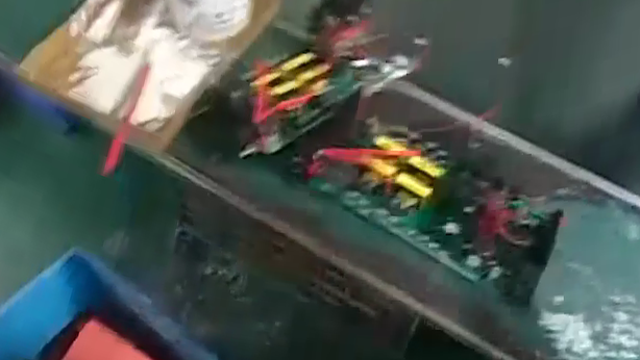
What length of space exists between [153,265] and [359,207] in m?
1.08

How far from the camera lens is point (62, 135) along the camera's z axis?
5.114 ft

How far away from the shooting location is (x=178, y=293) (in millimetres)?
1532

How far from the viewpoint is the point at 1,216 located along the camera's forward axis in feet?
5.58

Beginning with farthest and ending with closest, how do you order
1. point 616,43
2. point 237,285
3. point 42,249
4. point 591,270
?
1. point 42,249
2. point 237,285
3. point 616,43
4. point 591,270

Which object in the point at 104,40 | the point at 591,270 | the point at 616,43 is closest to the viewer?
the point at 591,270

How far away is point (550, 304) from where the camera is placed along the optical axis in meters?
0.75

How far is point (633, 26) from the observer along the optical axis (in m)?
1.13

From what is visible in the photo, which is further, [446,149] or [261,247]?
[261,247]

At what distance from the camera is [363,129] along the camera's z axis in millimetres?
871

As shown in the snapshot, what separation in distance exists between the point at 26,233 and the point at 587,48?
140.5 cm

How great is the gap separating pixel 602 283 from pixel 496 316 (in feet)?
0.46

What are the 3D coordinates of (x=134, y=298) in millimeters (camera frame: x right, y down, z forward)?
(-340, 217, 1235)

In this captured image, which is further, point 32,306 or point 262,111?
point 32,306

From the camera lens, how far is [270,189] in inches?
34.28

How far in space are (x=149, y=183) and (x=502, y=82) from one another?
86.3 cm

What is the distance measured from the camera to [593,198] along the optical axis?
32.69 inches

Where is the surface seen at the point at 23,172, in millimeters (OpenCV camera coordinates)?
(-717, -19, 1625)

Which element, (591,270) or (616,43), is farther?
(616,43)

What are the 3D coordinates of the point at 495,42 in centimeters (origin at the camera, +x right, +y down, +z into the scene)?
(26.3, -20.7, 100.5)

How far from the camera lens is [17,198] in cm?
168.0

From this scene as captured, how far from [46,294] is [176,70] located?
63.8cm

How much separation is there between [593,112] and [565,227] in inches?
22.47
